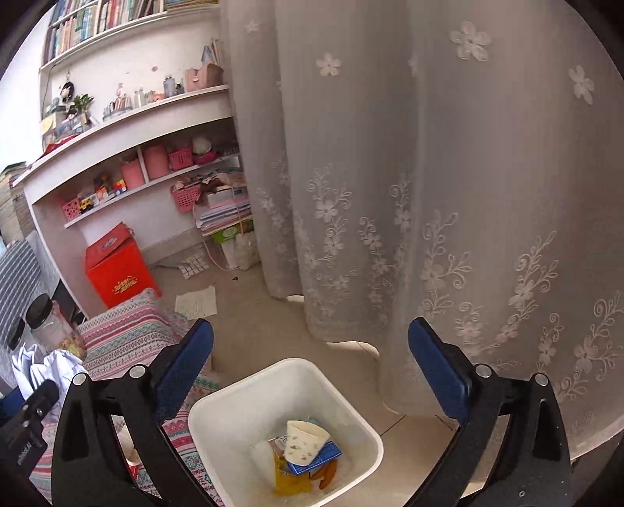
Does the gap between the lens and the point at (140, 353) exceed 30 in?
No.

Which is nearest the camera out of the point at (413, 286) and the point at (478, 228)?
The point at (478, 228).

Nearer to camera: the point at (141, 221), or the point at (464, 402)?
The point at (464, 402).

